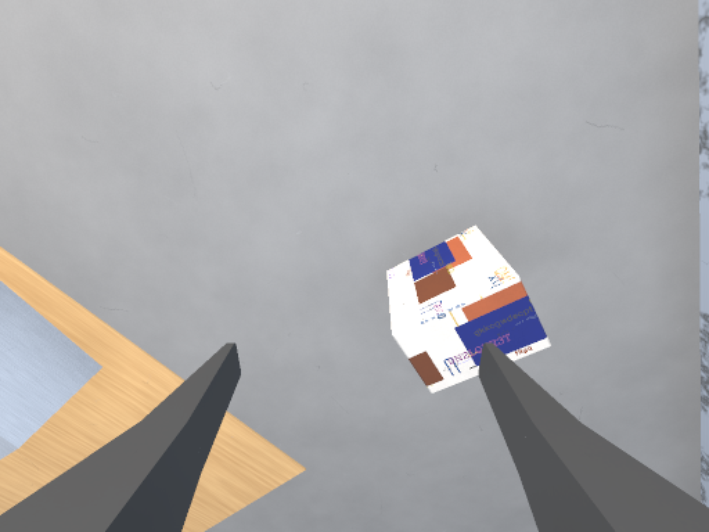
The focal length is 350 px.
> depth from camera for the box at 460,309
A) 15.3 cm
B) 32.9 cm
A
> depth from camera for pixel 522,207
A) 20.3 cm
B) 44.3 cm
A
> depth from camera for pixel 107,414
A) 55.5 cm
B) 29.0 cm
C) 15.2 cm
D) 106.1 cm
B
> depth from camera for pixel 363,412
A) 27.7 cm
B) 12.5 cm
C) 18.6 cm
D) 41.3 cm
A
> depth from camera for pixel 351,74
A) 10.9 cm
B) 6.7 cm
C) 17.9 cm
C
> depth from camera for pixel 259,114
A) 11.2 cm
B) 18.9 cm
B
